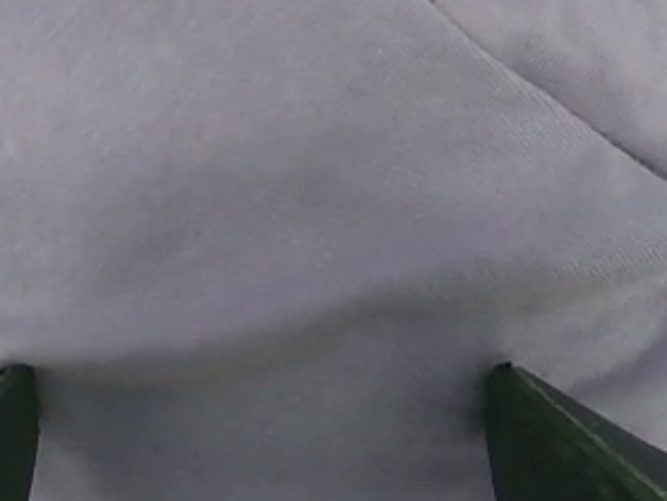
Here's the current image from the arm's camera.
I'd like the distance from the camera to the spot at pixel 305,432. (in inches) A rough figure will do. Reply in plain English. The spot at pixel 305,432 sits 6 inches from the camera.
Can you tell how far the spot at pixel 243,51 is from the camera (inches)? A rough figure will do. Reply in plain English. The spot at pixel 243,51 has a depth from the camera of 5 inches.
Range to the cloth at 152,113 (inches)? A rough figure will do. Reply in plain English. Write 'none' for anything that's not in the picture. The depth at the cloth at 152,113 is 5 inches.
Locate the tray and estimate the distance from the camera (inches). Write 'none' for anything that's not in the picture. none
